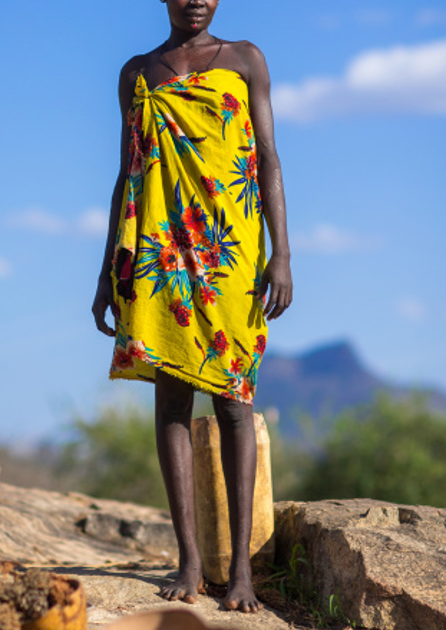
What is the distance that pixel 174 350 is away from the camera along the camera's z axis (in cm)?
411

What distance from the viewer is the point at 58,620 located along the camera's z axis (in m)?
2.99

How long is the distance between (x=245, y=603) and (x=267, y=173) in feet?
5.71

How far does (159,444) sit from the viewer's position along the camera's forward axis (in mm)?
4218

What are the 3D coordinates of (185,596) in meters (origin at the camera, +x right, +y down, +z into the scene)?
(-0.15, 1.09, 4.09)

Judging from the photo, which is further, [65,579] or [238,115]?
[238,115]

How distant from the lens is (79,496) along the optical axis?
25.6ft

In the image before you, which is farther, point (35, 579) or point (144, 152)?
point (144, 152)

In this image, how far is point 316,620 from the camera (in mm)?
4415

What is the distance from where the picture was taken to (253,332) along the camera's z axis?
4.23 m

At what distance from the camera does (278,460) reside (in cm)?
1807

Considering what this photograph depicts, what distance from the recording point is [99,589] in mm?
4251

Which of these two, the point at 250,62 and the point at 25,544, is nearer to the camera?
the point at 250,62

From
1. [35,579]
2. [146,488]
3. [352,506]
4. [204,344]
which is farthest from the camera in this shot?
[146,488]

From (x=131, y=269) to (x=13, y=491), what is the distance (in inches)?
133

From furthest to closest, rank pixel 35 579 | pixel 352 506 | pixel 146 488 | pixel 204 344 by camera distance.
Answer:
1. pixel 146 488
2. pixel 352 506
3. pixel 204 344
4. pixel 35 579

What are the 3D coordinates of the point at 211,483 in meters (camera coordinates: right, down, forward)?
(-0.05, 0.75, 4.65)

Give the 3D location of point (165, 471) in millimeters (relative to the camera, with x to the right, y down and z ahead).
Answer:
(-233, 634, 4220)

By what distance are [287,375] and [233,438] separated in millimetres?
53736

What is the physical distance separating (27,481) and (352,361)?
5110 cm

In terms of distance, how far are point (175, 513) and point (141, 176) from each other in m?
1.38

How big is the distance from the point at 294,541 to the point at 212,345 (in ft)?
4.16

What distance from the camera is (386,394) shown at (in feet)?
59.2
